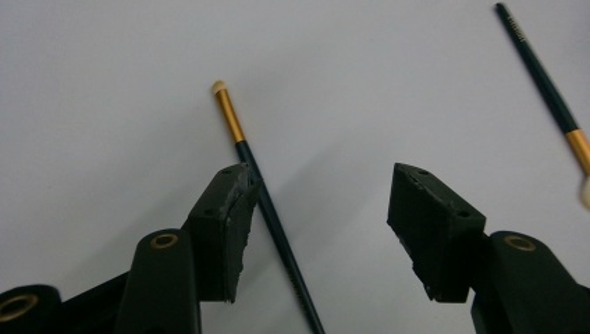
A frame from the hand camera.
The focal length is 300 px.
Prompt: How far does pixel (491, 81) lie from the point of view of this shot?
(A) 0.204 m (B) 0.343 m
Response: (A) 0.204 m

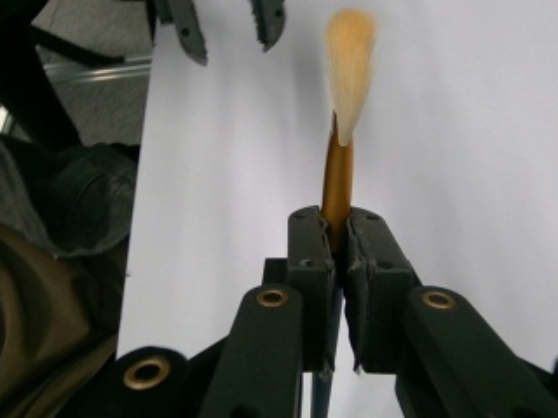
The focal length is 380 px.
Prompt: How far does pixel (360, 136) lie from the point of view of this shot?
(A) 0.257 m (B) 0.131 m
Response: (A) 0.257 m

